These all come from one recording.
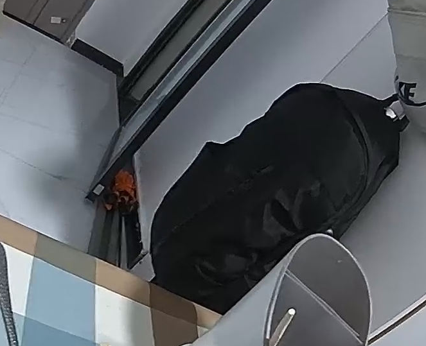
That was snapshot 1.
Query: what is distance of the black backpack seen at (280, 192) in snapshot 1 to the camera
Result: about 0.546 m
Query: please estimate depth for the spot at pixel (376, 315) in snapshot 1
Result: about 0.498 m
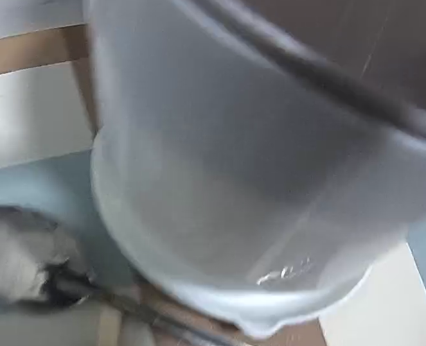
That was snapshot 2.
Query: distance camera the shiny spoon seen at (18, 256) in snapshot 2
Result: about 0.123 m
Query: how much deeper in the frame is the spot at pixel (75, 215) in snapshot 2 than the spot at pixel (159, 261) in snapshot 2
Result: about 0.023 m
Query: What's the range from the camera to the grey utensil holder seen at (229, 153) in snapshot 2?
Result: about 0.066 m
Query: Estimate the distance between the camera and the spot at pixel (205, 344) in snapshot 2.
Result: about 0.123 m
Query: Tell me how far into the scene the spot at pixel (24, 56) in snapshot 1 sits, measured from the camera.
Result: about 1.689 m
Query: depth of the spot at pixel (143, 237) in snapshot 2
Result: about 0.114 m
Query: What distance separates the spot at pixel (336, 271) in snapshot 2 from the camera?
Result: about 0.101 m
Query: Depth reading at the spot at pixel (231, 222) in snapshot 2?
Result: about 0.082 m
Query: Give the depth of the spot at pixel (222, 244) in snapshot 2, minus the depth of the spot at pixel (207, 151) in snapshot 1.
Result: -0.661 m
